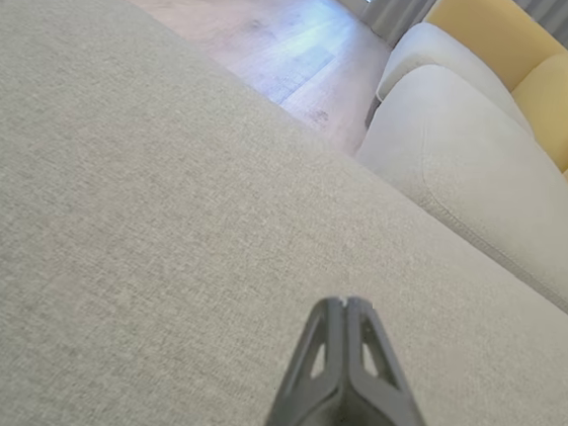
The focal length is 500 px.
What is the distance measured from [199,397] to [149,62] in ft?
0.842

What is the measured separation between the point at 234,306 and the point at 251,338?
17 millimetres

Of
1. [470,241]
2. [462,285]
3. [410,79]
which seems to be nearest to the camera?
[462,285]

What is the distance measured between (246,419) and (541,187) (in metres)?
0.904

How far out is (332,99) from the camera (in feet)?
6.042

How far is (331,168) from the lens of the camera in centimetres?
38.9

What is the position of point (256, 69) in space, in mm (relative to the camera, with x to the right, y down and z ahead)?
(-81, -446, 1630)

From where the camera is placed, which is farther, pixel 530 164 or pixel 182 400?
pixel 530 164

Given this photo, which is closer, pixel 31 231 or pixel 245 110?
pixel 31 231

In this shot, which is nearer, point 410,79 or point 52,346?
point 52,346

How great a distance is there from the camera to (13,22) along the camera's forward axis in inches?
12.21

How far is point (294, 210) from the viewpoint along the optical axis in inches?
11.84

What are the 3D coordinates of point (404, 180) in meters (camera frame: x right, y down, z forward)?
(0.171, -0.046, 0.699)

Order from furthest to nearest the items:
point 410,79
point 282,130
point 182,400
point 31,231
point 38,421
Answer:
point 410,79, point 282,130, point 31,231, point 182,400, point 38,421

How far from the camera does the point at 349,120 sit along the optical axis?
5.821ft

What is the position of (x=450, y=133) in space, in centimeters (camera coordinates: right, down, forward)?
(29.2, -14.1, 86.5)

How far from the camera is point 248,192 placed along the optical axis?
290 mm

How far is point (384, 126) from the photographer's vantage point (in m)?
1.074

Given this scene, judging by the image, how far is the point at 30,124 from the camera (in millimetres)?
243

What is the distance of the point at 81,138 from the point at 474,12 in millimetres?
2694

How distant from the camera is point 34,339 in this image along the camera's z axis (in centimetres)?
16.6

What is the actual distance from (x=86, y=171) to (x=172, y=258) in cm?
5.8

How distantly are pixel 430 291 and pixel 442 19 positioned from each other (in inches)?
103.10
